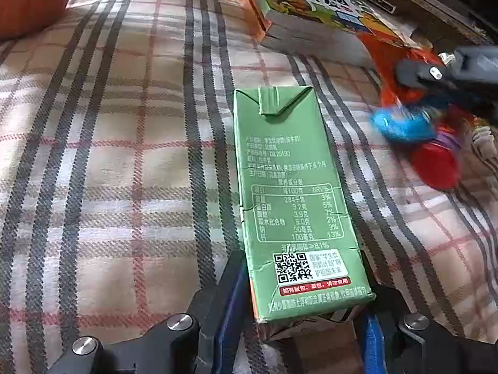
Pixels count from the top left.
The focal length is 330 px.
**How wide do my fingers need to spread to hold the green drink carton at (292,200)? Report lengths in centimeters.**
3.1

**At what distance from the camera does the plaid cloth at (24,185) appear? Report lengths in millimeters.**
98

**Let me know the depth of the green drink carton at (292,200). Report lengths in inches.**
3.8

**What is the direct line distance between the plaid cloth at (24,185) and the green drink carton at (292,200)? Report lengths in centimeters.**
10.7

